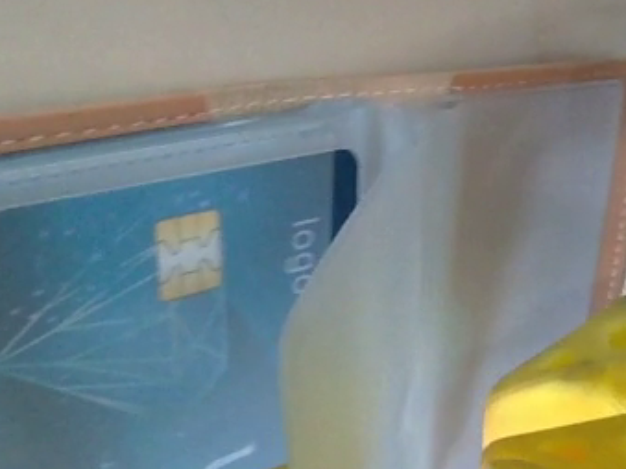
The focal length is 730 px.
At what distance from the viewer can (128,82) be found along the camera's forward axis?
94 mm

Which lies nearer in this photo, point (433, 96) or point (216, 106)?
point (216, 106)

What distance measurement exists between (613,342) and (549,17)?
0.061 m

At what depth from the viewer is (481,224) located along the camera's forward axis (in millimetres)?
137

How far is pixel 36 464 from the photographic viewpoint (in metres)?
0.092

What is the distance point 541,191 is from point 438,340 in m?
0.037

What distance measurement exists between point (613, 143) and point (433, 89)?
2.29 inches

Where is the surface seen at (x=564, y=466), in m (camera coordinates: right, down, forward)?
(0.032, 0.030, 0.090)

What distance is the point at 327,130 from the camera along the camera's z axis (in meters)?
0.099

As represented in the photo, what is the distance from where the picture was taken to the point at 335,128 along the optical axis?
100mm

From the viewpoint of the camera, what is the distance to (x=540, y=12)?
0.427 ft

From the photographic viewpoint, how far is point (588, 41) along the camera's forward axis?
0.462 ft

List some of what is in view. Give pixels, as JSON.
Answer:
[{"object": "raised clear pocket leaf", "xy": [357, 394]}]

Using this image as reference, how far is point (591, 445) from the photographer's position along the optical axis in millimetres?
91

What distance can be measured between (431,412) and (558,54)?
76 mm

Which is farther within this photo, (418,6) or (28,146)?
(418,6)

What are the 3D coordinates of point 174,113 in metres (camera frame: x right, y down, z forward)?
(-0.017, -0.015, 0.094)

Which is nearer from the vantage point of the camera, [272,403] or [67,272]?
[67,272]
